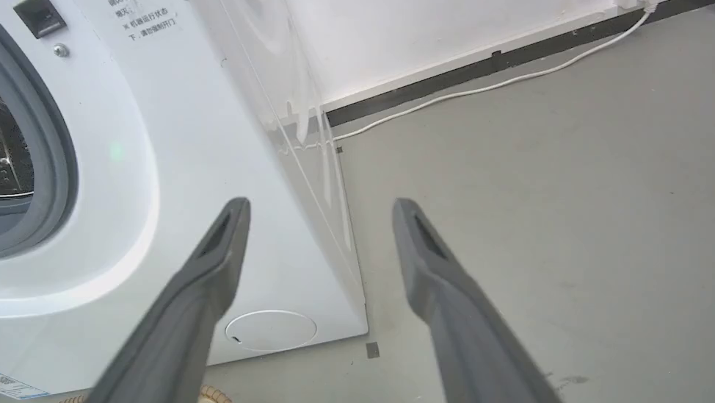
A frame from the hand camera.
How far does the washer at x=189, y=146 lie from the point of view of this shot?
24.3 cm
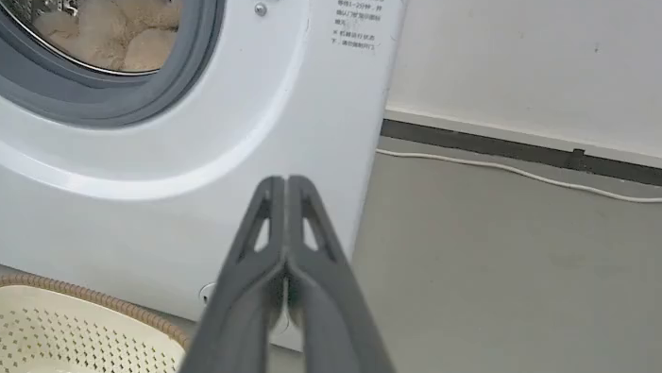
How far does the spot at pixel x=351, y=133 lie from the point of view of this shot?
36.1 cm
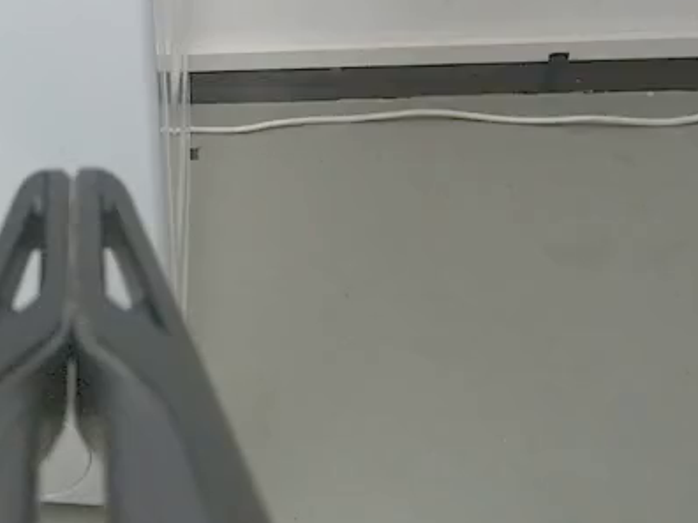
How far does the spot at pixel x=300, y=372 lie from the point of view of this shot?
73.9 cm
